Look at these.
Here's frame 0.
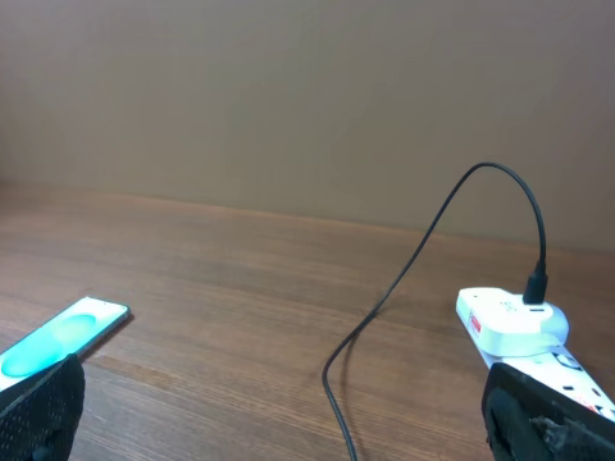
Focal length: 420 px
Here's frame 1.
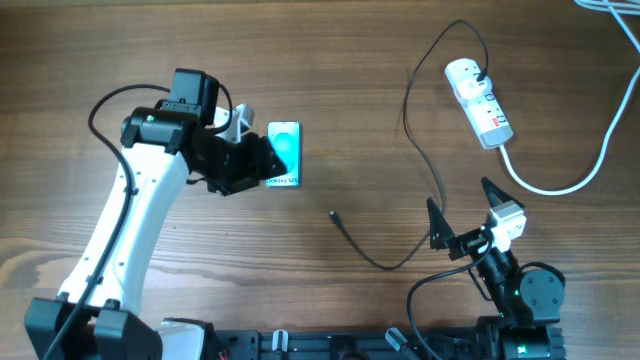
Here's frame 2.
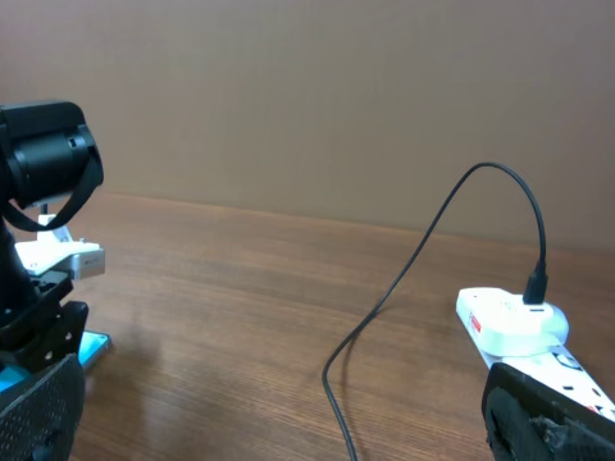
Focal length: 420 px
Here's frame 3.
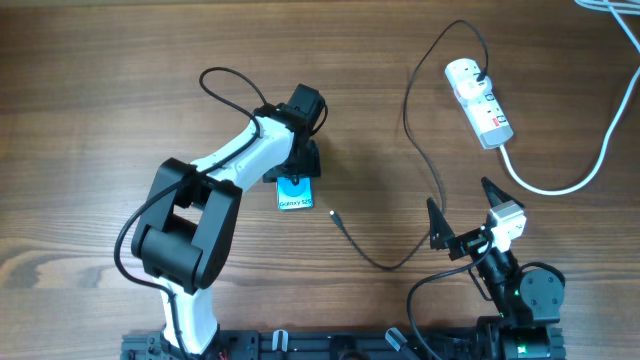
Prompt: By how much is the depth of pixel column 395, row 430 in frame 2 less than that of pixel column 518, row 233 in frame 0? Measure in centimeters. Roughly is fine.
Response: 28 centimeters

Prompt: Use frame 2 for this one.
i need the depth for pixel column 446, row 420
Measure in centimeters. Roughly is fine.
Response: about 31 centimeters

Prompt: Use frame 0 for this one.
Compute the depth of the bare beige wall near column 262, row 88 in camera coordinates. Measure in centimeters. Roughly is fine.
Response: about 61 centimeters

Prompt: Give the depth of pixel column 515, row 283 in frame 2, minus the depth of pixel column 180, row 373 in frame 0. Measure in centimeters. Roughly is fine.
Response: 13 centimeters

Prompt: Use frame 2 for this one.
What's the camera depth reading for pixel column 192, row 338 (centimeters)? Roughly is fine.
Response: about 40 centimeters

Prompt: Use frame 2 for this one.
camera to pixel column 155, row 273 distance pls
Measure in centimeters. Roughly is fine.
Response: about 51 centimeters

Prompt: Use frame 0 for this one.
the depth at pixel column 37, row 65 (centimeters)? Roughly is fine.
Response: about 72 centimeters

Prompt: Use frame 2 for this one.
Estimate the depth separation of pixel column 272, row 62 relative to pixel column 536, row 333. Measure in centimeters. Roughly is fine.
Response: about 26 centimeters

